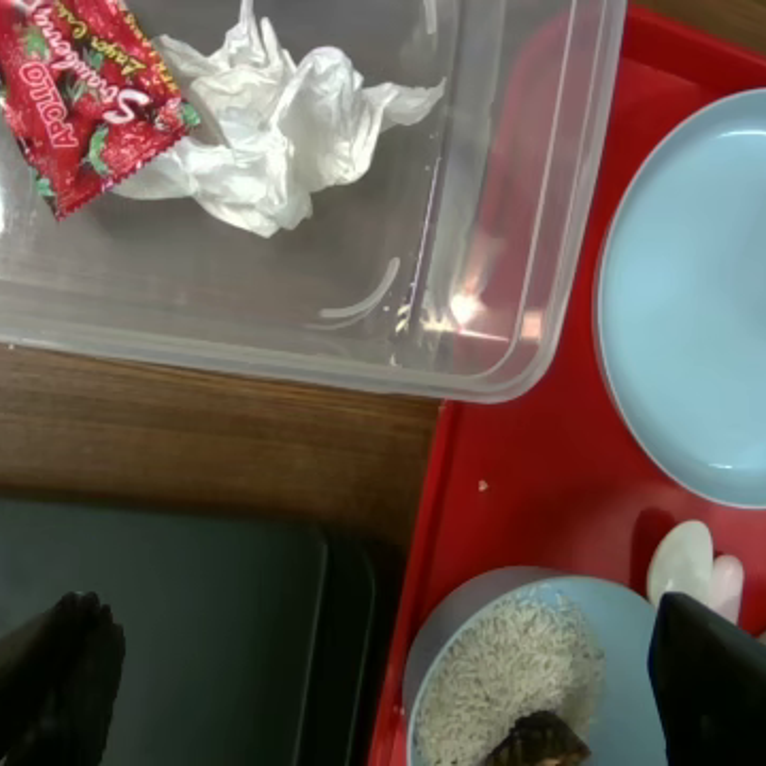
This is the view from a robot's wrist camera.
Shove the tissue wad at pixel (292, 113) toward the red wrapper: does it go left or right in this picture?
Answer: Left
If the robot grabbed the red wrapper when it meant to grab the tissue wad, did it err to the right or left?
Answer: Left
